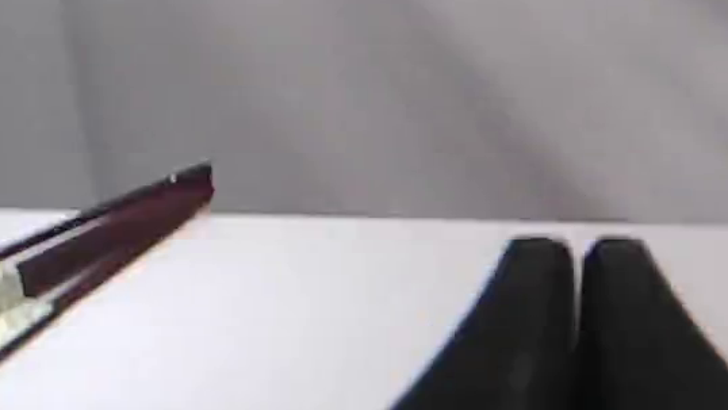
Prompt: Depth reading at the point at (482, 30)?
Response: 1.54 meters

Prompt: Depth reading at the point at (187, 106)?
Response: 1.68 meters

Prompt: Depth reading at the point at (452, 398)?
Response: 0.09 meters

